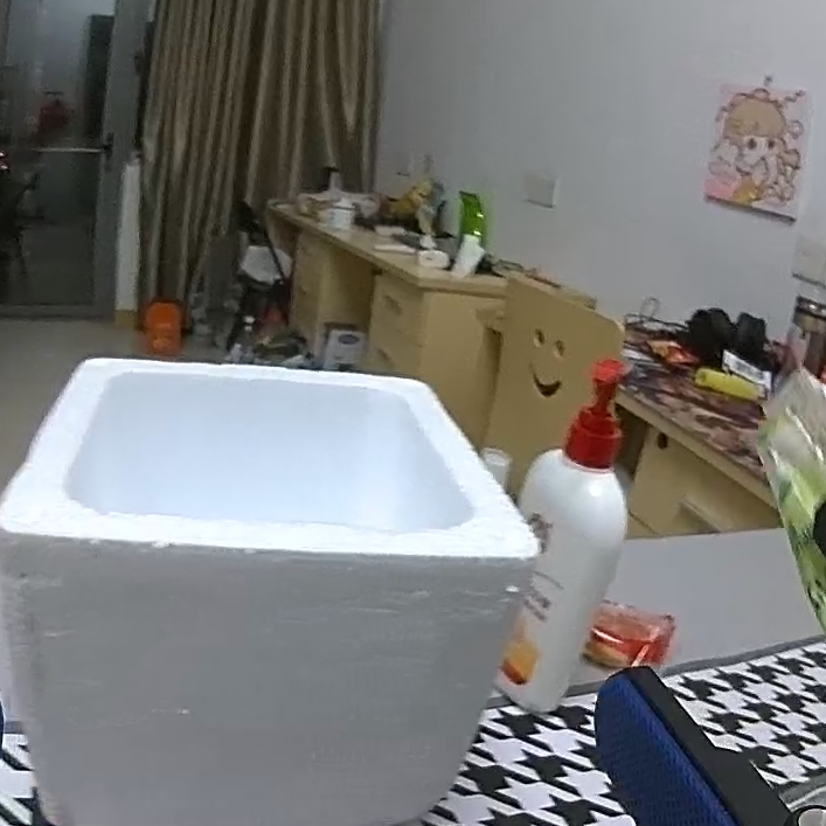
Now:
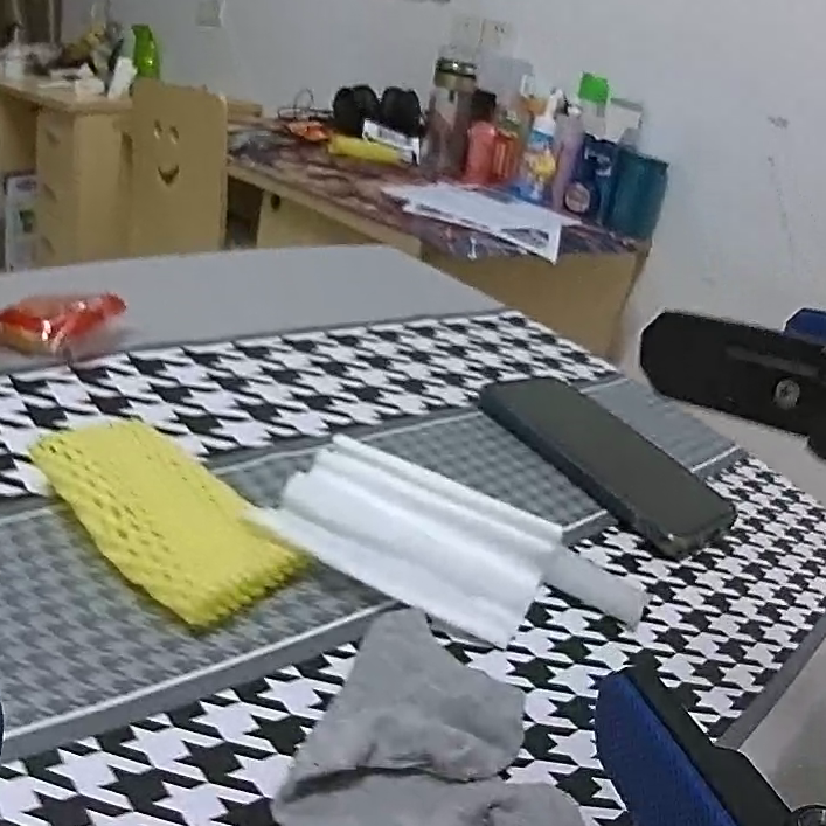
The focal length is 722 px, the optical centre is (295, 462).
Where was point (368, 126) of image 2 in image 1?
[728, 357]
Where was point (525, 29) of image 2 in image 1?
out of view
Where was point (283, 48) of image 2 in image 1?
[621, 244]
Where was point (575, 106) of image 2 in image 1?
out of view
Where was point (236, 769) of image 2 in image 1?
out of view
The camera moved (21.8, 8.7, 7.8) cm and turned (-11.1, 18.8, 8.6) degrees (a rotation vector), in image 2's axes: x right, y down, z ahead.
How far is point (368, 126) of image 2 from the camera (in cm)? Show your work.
Same point in image 1: (728, 357)
Lens distortion: too large to triangulate
Depth by eye ≈ 122.4 cm
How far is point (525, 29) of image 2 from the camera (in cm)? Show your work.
Same point in image 1: out of view, so can't triangulate
Depth by eye ≈ 116.0 cm
